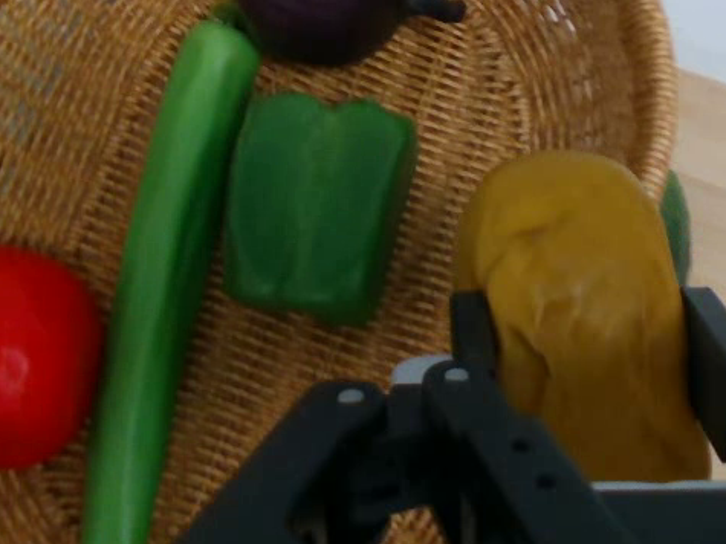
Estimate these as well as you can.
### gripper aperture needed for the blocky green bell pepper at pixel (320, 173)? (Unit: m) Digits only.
0.059

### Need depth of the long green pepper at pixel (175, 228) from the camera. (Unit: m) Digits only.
0.352

